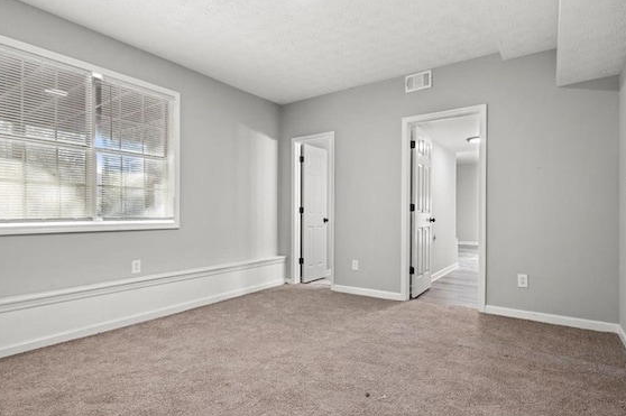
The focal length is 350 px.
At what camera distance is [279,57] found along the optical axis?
3.58 m

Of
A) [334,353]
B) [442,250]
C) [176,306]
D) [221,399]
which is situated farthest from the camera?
[442,250]

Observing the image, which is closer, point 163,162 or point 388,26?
point 388,26

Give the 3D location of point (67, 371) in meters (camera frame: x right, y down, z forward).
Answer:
(-1.55, 1.04, 2.26)

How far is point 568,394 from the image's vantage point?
6.03ft

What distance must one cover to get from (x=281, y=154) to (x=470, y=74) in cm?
265

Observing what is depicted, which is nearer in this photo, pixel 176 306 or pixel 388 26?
pixel 388 26

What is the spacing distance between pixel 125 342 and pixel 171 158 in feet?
6.00

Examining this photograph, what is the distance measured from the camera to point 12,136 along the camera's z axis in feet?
8.83

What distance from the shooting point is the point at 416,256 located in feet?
13.5

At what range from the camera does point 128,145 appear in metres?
3.40

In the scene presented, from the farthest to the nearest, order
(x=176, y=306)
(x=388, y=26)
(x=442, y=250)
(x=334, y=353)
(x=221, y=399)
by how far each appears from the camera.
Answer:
1. (x=442, y=250)
2. (x=176, y=306)
3. (x=388, y=26)
4. (x=334, y=353)
5. (x=221, y=399)

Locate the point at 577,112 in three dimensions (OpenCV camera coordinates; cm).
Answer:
(230, -83, 297)

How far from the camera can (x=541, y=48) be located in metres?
3.10

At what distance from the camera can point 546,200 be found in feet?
10.2

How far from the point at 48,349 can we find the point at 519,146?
14.1 ft

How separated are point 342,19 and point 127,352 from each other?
9.90 ft

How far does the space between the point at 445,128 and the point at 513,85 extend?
1935 millimetres

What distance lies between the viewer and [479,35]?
10.00ft

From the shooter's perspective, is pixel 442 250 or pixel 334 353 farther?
pixel 442 250

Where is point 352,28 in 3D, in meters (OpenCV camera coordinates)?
(0.34, -1.51, 2.99)

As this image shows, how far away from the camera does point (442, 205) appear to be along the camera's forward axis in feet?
20.0

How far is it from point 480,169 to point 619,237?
49.1 inches
